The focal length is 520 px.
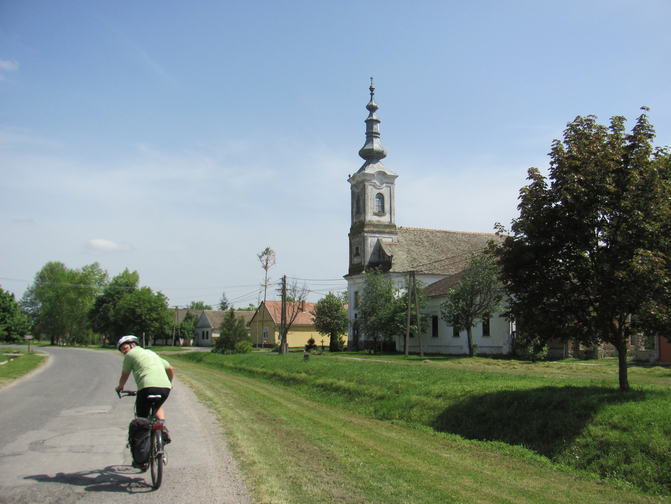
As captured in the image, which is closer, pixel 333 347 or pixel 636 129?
pixel 636 129

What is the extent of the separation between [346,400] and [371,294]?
2705cm

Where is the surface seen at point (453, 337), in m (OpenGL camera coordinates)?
(9.00, -6.51, -39.69)

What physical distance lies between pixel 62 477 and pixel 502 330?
33292 mm

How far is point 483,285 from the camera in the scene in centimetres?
3475

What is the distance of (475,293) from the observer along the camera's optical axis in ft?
115

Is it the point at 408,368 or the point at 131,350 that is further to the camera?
the point at 408,368

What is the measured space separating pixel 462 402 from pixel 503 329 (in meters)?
25.6

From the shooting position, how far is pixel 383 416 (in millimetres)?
13711

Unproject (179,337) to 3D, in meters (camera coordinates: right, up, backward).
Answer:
(-22.82, -12.40, -76.00)

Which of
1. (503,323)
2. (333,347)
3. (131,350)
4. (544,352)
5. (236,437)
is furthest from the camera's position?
(333,347)

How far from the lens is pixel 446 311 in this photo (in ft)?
127

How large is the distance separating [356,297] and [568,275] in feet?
127

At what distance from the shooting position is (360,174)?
5066 centimetres

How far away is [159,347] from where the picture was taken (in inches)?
2672

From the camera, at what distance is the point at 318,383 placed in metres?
19.5

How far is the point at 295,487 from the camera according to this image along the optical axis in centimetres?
656

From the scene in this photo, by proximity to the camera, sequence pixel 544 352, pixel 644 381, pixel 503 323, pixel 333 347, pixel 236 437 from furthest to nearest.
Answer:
pixel 333 347 > pixel 503 323 > pixel 544 352 > pixel 644 381 > pixel 236 437

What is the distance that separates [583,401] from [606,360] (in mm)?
20741

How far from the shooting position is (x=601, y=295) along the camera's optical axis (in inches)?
406

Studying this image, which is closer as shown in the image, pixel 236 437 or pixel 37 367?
pixel 236 437

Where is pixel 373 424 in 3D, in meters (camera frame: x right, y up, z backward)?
(0.90, -4.10, -12.35)

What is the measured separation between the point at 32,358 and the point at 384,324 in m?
26.4
